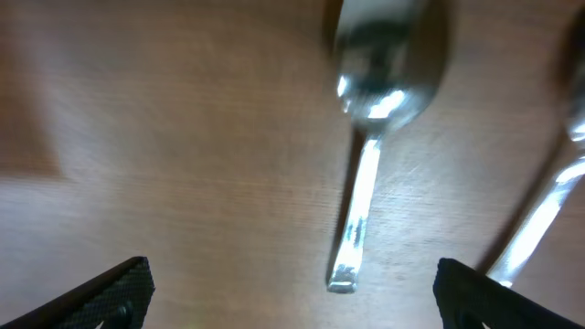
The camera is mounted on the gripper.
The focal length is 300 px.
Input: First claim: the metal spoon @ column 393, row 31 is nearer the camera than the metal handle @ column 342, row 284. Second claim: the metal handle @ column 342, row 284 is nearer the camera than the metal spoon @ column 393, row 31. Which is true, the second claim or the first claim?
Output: The first claim
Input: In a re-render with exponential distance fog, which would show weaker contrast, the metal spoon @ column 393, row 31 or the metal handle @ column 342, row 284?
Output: The metal handle
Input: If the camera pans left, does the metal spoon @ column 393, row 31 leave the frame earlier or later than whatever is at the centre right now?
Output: Earlier
